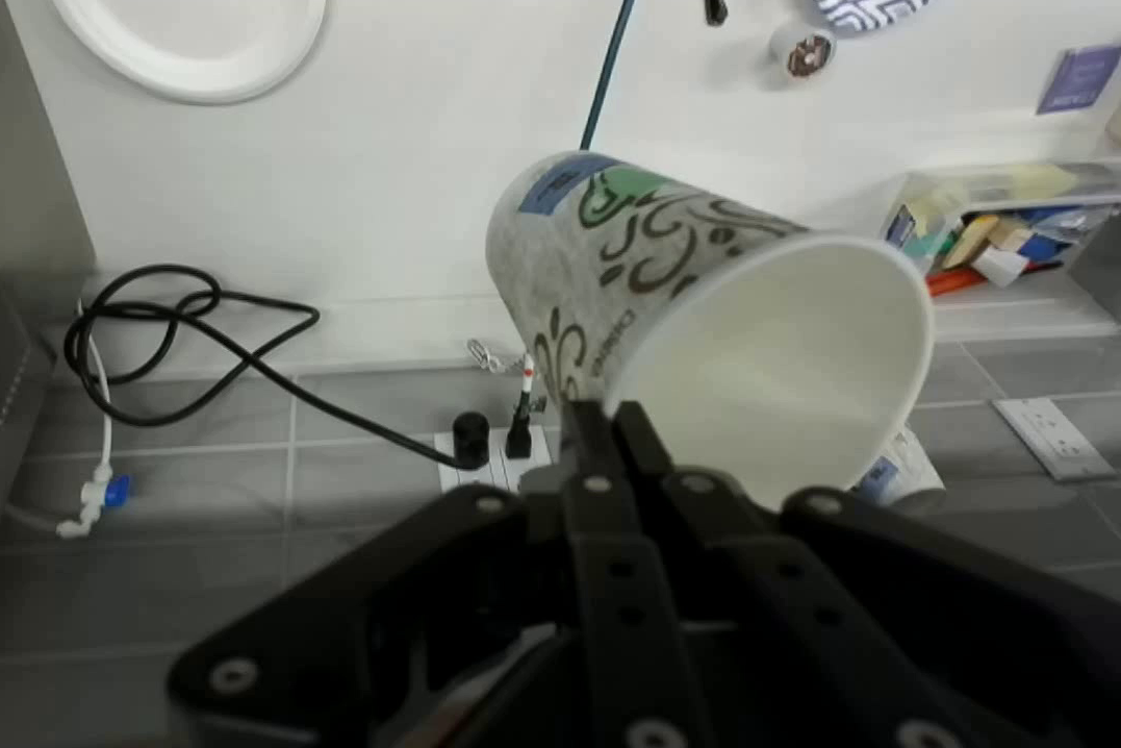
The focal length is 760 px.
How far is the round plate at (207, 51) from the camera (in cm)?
64.0
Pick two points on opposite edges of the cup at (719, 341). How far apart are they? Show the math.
True size ≈ 12.5 cm
Edge pixels: (490, 272), (914, 401)
Size in pixels = √((914 − 490)² + (401 − 272)²) = 443 px
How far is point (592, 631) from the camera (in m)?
0.085
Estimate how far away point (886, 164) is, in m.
0.858
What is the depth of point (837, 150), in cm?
83.6
